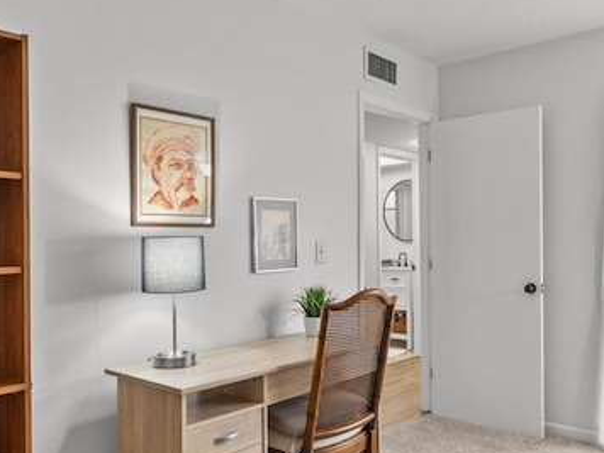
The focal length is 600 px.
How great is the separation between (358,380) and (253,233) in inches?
37.4

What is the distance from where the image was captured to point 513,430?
382 centimetres

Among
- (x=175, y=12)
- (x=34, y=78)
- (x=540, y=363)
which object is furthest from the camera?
(x=540, y=363)

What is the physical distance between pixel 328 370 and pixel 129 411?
29.7 inches

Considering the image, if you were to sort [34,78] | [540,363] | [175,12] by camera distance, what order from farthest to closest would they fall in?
[540,363]
[175,12]
[34,78]

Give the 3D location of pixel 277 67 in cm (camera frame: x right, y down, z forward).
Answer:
(-12, -85, 324)

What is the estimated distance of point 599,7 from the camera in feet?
10.7

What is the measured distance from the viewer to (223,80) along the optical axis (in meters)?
2.96

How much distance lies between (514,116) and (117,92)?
251cm

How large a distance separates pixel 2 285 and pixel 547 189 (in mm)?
3205

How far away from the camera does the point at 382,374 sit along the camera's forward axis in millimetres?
2638

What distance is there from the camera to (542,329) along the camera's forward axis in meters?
3.73

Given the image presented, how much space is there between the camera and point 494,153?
3.94 m

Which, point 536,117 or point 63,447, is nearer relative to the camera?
point 63,447

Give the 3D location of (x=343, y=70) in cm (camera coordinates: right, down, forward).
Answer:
(26, -95, 365)

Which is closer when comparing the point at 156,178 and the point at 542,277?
the point at 156,178

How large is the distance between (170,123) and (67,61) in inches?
19.3

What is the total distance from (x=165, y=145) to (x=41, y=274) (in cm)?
76

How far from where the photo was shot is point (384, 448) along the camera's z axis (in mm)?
3588

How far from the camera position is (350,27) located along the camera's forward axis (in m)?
3.67

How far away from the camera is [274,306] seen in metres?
3.17

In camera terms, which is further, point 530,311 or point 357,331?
point 530,311

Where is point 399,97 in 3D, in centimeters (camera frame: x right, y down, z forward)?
(67, -88, 407)
